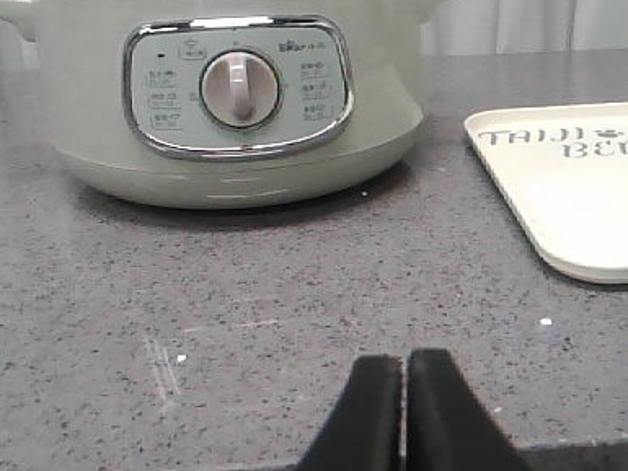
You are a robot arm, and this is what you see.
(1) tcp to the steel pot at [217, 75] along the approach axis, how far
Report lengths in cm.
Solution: The fingertips would come level with the steel pot at [217, 75] after a forward move of 31.1 cm.
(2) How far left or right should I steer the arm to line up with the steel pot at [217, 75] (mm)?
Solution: Compared with the fingertips, the steel pot at [217, 75] sits off to the side by 87 mm to the left.
